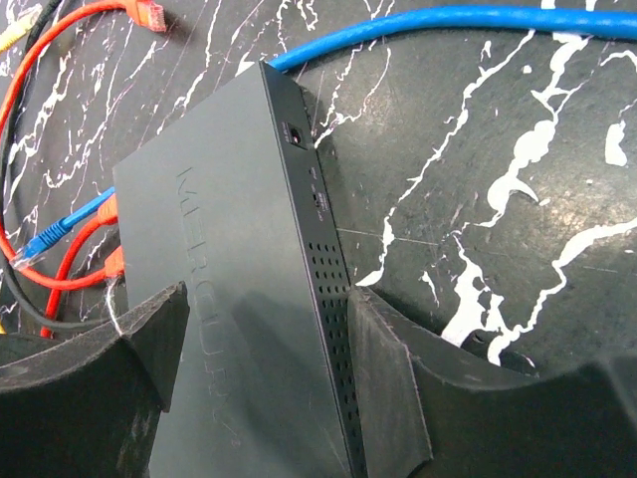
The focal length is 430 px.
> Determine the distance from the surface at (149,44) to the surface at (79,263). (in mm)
Just about 141 mm.
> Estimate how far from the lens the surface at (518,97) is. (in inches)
5.3 in from the camera.
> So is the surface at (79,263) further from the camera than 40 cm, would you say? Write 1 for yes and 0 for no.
0
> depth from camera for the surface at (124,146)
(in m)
The camera is 0.246 m from the surface at (124,146).
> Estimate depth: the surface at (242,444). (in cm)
Somewhere near 14.9 cm.
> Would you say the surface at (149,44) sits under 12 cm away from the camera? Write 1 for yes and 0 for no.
0
